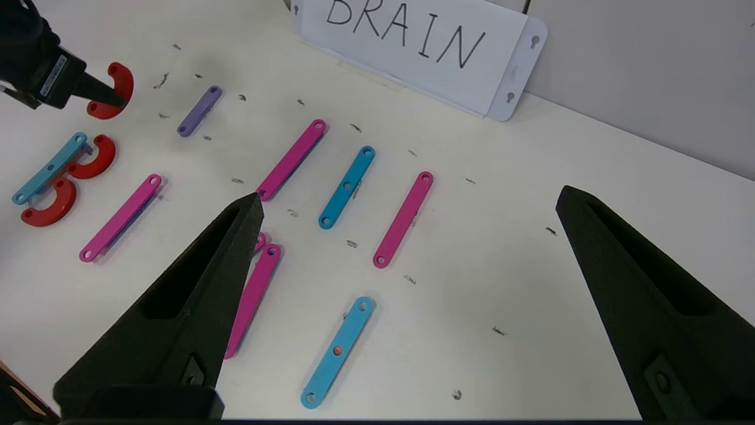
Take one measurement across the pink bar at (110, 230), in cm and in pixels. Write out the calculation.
True size: about 13.1 cm
Edges: (83, 261), (160, 176)
Apparent size = sqrt((160 - 83)^2 + (261 - 176)^2) = 115 px
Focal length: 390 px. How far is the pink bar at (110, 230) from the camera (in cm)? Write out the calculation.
Depth = focal length * true size / apparent size = 390 * 13.1 / 115 = 44.4 cm
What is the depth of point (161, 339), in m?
0.080
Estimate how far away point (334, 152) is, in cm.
48.7
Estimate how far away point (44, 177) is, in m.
0.493
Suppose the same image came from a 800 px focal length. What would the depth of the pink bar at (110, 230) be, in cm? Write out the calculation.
Depth = focal length * true size / apparent size = 800 * 13.1 / 115 = 91.1 cm
